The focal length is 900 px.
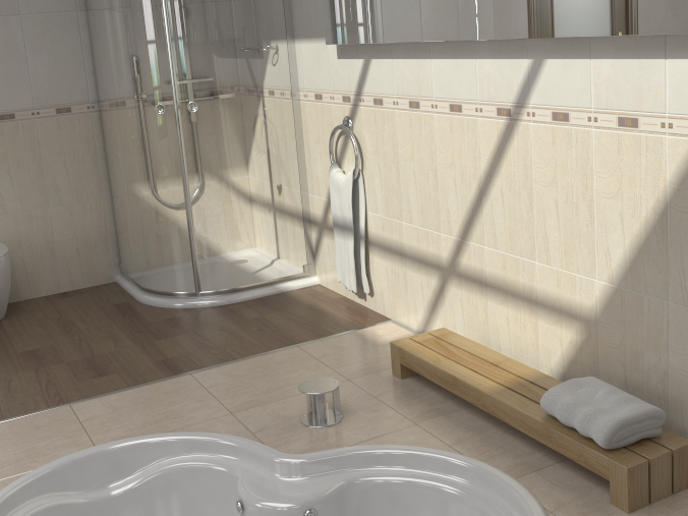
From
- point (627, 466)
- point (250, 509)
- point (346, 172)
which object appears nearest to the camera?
point (627, 466)

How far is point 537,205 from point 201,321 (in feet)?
6.57

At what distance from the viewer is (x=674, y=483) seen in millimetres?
2627

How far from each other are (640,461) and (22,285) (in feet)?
12.2

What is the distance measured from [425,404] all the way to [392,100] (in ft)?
4.43

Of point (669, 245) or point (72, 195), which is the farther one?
point (72, 195)

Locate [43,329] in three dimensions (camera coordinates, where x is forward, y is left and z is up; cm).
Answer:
(460, 152, -36)

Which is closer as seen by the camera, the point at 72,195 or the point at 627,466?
the point at 627,466

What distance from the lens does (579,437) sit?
8.92 feet

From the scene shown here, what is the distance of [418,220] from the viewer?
3.91m

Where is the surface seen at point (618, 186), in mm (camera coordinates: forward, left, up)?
(2809, -857, 223)

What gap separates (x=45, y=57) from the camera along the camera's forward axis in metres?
4.93

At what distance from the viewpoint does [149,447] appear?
3.23 metres

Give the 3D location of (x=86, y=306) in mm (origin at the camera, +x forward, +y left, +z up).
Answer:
(4920, 1398, -263)

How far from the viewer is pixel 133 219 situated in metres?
4.86

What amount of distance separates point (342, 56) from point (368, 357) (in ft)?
4.71

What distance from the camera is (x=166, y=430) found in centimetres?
333

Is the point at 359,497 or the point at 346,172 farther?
the point at 346,172

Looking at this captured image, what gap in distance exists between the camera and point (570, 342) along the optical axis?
3169mm

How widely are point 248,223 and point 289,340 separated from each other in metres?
0.86

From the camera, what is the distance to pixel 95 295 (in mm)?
5119

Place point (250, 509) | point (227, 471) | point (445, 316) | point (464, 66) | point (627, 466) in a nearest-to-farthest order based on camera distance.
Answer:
point (627, 466) < point (250, 509) < point (227, 471) < point (464, 66) < point (445, 316)

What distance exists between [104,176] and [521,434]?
10.2 feet
